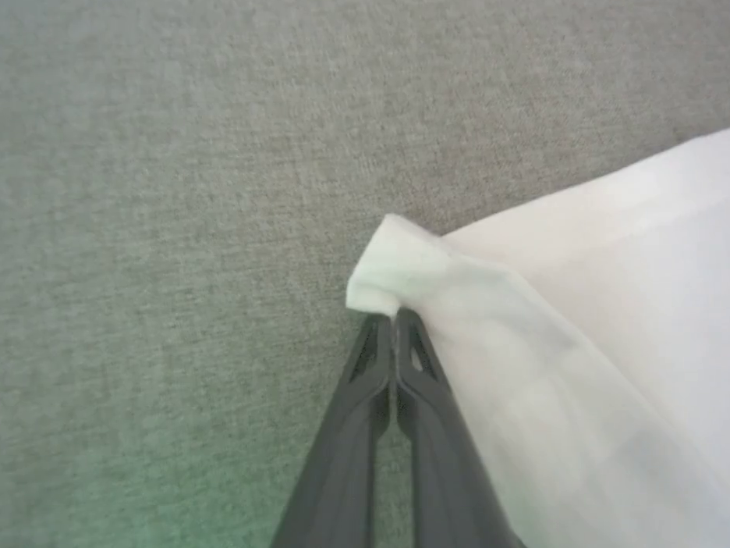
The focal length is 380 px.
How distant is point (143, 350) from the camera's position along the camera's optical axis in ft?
0.380

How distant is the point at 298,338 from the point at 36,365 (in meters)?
0.070

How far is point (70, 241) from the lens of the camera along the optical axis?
0.119 metres

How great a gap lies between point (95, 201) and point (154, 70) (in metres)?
0.046

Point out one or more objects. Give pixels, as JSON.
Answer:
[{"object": "garment", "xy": [652, 323]}]

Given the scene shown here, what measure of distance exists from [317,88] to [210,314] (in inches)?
3.16

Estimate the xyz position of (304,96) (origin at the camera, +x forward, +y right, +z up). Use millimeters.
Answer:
(128, -20, 59)

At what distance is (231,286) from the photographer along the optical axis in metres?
0.119

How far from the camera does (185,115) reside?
0.125 meters

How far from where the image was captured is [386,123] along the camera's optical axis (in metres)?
0.129

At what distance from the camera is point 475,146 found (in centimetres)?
12.9

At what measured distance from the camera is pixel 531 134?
0.427ft

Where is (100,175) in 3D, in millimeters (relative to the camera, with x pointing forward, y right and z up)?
(122, -80, 30)

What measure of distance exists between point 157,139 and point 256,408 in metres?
0.087

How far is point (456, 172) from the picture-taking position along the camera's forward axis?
0.415 ft
